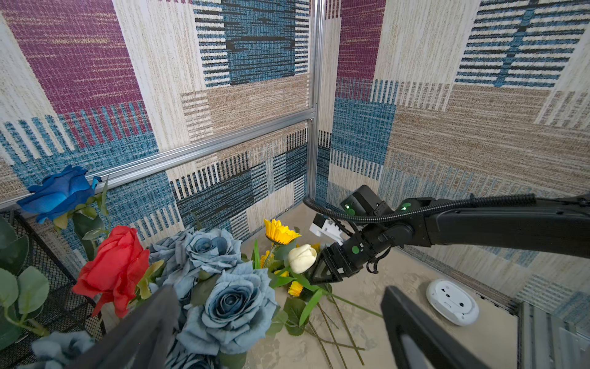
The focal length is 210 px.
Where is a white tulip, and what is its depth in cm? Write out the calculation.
Location: (302, 255)
Edges: (289, 263), (316, 253)
Size in pixels = sqrt((316 - 289)^2 + (263 - 253)^2) = 29 px
Actual size: about 4.4 cm
Distance from the camera = focal length * actual size / size in pixels = 210 * 4.4 / 29 = 31.9 cm
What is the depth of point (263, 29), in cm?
56.2
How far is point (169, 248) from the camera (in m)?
0.274
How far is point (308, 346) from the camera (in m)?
0.490
